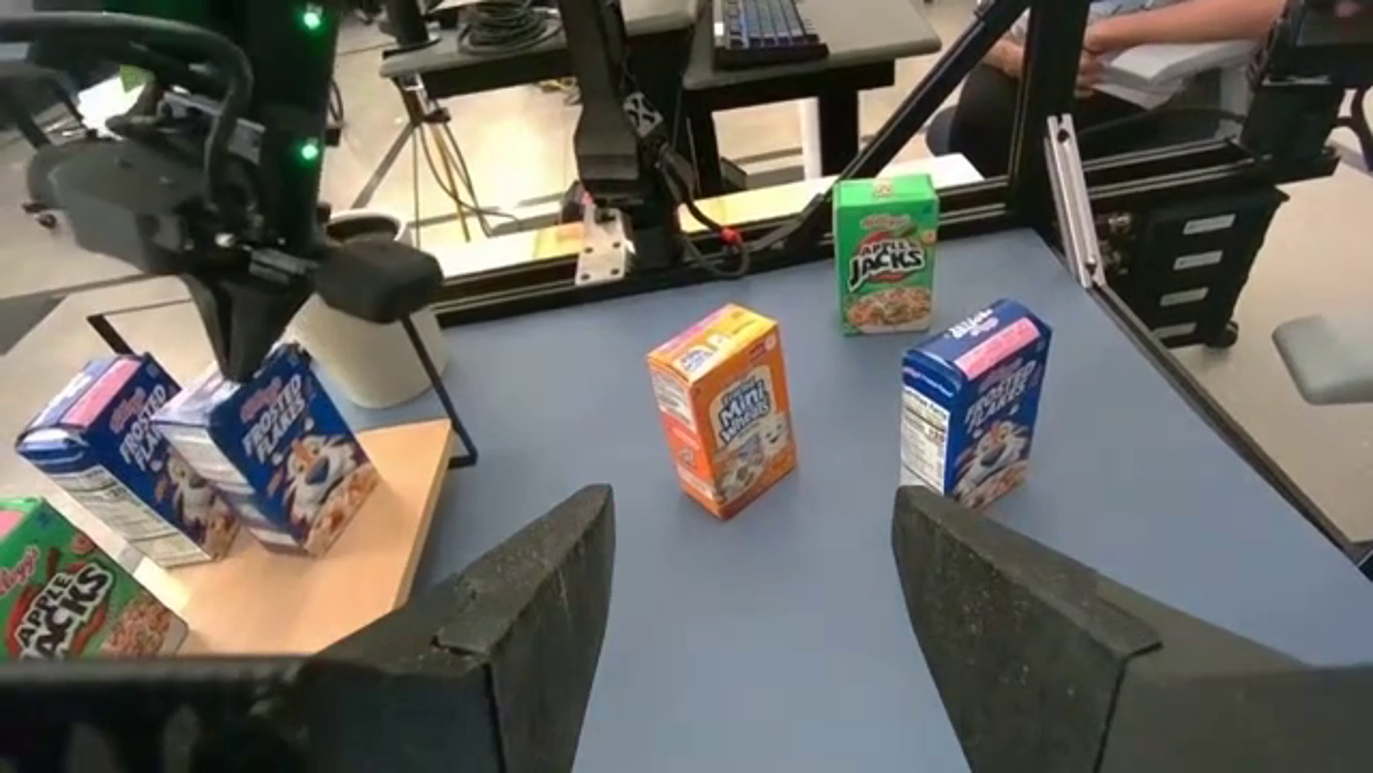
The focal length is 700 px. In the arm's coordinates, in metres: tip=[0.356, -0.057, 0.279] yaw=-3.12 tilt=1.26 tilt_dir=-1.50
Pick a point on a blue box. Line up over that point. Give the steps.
Blue box: at (975, 368)
Going straight down, the gripper lands: below the picture
Gap right in the picture ≈ 0.114 m
Gap up in the picture ≈ 0.213 m
Picture right, in the arm's axes = (cos(yaw), sin(yaw)) = (cos(-3.12), sin(-3.12)) = (-1.000, -0.022)
Picture up, in the arm's axes = (-sin(yaw), cos(yaw)) = (0.022, -1.000)
Move = gap right × picture right + gap up × picture up = 0.114 × (-1.000, -0.022) + 0.213 × (0.022, -1.000) = (-0.109, -0.216) m
Target = tip + move = (0.356, -0.057) + (-0.109, -0.216) = (0.247, -0.273) m
Distance to move = √((-0.109)² + (-0.216)²) = 0.242 m
Lined up before the move (within 0.02 m)? 0.242 ≥ 0.02, so no
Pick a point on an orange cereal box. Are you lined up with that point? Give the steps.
Orange cereal box: at (717, 368)
Going straight down, the gripper lands: below the picture
Gap right in the picture ≈ -0.020 m
Gap up in the picture ≈ 0.245 m
Picture right, in the arm's axes = (cos(yaw), sin(yaw)) = (cos(-3.12), sin(-3.12)) = (-1.000, -0.022)
Picture up, in the arm's axes = (-sin(yaw), cos(yaw)) = (0.022, -1.000)
Move = gap right × picture right + gap up × picture up = -0.020 × (-1.000, -0.022) + 0.245 × (0.022, -1.000) = (0.025, -0.245) m
Target = tip + move = (0.356, -0.057) + (0.025, -0.245) = (0.381, -0.302) m
Distance to move = √(0.025² + (-0.245)²) = 0.246 m
Lined up (within 0.02 m)? 0.246 ≥ 0.02, so no
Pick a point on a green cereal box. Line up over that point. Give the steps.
Green cereal box: at (889, 205)
Going straight down, the gripper lands: below the picture
Gap right in the picture ≈ 0.112 m
Gap up in the picture ≈ 0.405 m
Picture right, in the arm's axes = (cos(yaw), sin(yaw)) = (cos(-3.12), sin(-3.12)) = (-1.000, -0.022)
Picture up, in the arm's axes = (-sin(yaw), cos(yaw)) = (0.022, -1.000)
Move = gap right × picture right + gap up × picture up = 0.112 × (-1.000, -0.022) + 0.405 × (0.022, -1.000) = (-0.103, -0.407) m
Target = tip + move = (0.356, -0.057) + (-0.103, -0.407) = (0.253, -0.464) m
Distance to move = √((-0.103)² + (-0.407)²) = 0.420 m
Lined up before the move (within 0.02 m)? 0.420 ≥ 0.02, so no
